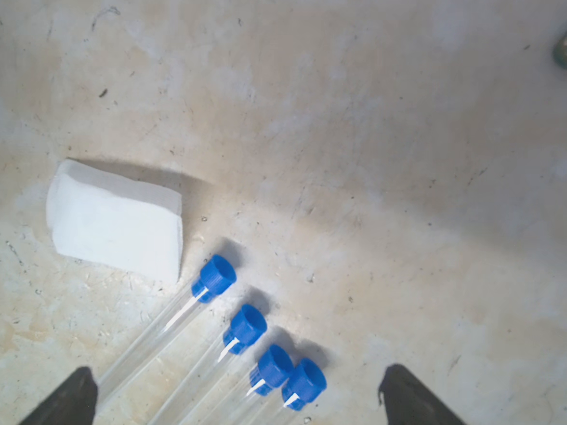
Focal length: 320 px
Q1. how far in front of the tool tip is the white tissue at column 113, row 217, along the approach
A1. 8.6 cm.

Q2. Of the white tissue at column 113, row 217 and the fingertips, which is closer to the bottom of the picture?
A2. The fingertips are nearer the bottom of the picture than the white tissue at column 113, row 217.

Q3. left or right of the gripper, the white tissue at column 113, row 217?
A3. My answer: left.

